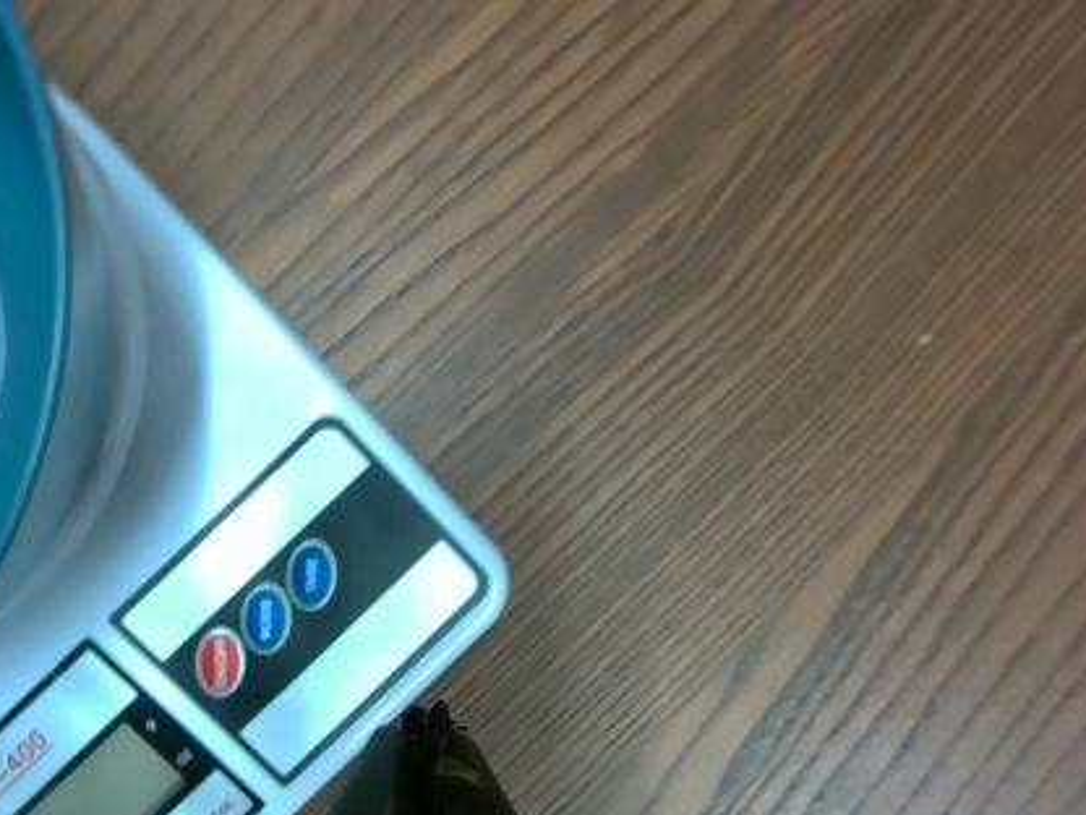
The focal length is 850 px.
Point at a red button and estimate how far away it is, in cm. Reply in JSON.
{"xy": [217, 664], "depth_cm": 19.1}
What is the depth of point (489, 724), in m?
0.212
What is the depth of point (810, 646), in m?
0.216
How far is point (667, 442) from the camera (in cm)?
21.5
